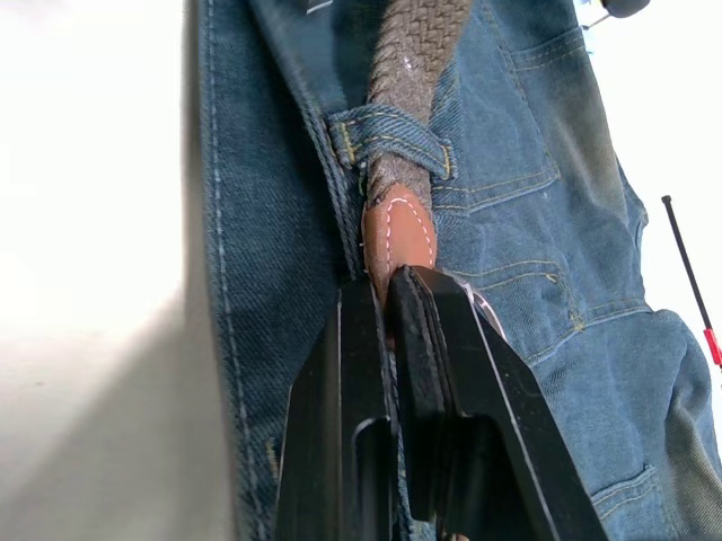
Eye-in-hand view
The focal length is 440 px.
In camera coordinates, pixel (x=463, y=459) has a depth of 2.4 inches.
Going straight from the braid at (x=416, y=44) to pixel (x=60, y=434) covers 4.7 inches.
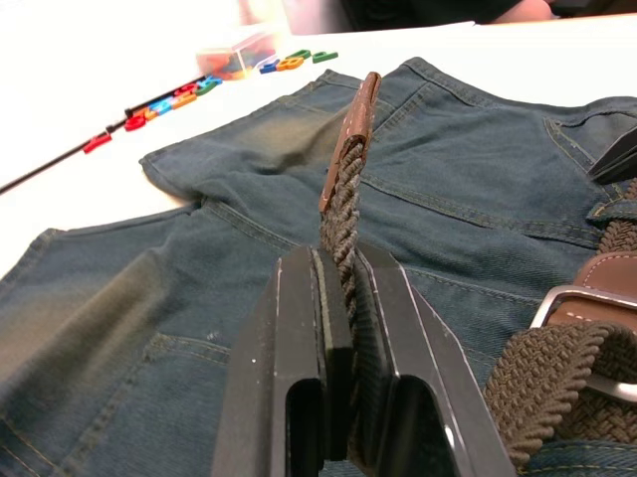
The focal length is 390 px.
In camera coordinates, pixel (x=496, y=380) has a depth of 5.2 inches.
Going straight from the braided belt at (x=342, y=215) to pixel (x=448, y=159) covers 9.2 inches.
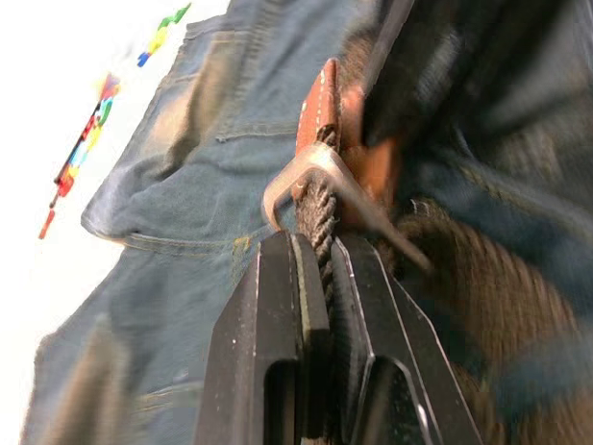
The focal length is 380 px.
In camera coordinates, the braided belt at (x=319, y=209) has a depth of 3.6 inches.
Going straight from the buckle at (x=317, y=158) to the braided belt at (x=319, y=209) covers 0.5 inches.
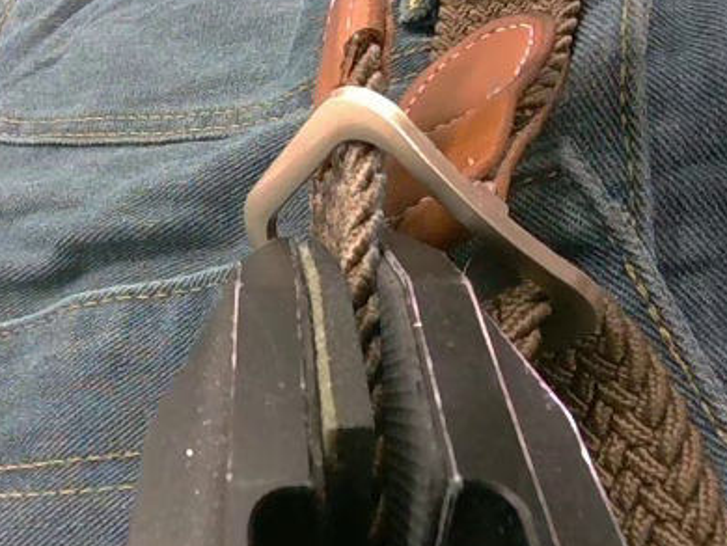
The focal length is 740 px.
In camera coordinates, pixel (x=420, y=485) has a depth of 2.5 inches.
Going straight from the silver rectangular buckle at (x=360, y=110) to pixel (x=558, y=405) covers 1.7 inches.
